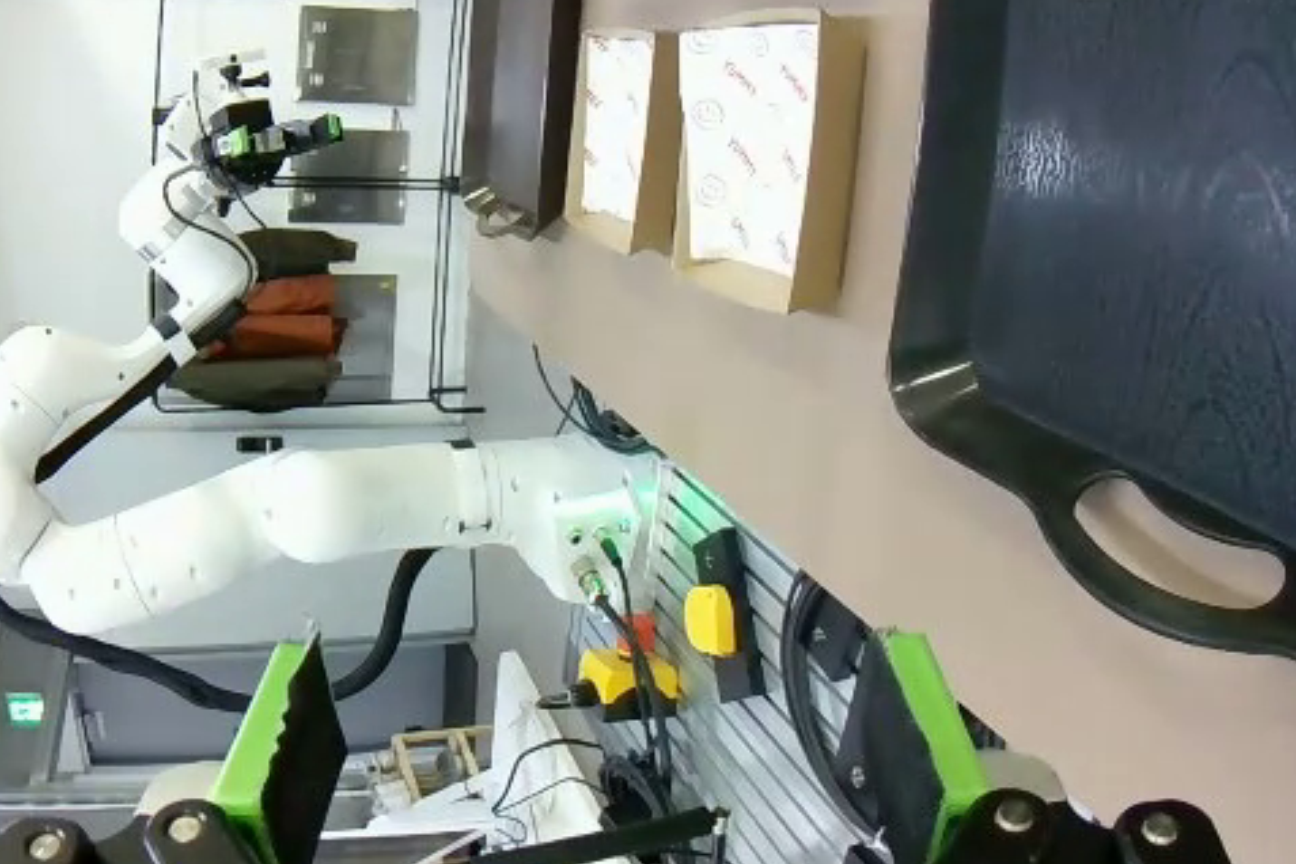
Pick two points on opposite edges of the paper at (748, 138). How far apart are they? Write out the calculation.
Physical size ≈ 12.6 cm
Edges: (748, 28), (748, 262)
Size in the image = 262 − 28 = 234 px
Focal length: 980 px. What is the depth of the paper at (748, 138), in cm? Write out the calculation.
Distance from the camera = focal length × physical size / size in the image = 980 × 12.6 / 234 = 52.8 cm
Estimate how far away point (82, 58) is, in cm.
376.2
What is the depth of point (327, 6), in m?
4.071
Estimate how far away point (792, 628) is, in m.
0.738
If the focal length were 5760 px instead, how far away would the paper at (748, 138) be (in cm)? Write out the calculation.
Distance from the camera = focal length × physical size / size in the image = 5760 × 12.6 / 234 = 310.2 cm
